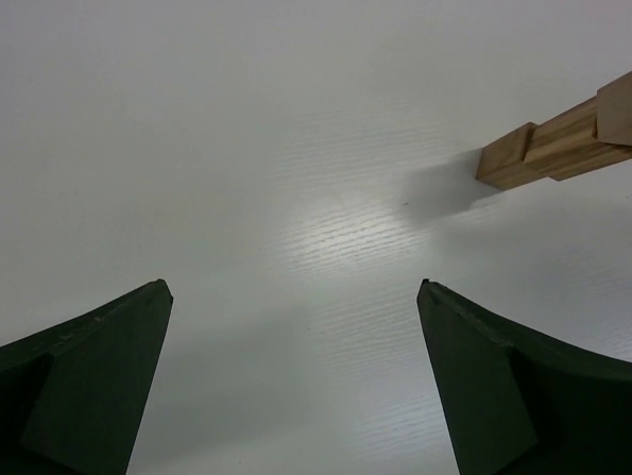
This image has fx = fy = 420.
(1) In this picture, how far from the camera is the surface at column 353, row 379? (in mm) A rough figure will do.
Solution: The surface at column 353, row 379 appears at a camera distance of 308 mm.
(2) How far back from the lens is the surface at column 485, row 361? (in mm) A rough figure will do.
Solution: Looking through the camera, the surface at column 485, row 361 is about 95 mm away.
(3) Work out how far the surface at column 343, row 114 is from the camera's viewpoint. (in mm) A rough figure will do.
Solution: The distance between the lens and the surface at column 343, row 114 is 329 mm.
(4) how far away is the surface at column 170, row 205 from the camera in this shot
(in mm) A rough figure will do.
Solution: The z-distance from the camera to the surface at column 170, row 205 is 300 mm.
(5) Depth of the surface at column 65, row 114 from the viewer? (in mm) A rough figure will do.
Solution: The surface at column 65, row 114 appears at a camera distance of 295 mm.
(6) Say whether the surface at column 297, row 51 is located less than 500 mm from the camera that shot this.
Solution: Yep.
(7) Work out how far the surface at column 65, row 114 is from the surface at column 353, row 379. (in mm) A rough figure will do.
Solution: The direct distance between the surface at column 65, row 114 and the surface at column 353, row 379 works out to 285 mm.
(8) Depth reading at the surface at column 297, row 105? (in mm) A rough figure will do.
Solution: The surface at column 297, row 105 is at a depth of 324 mm.
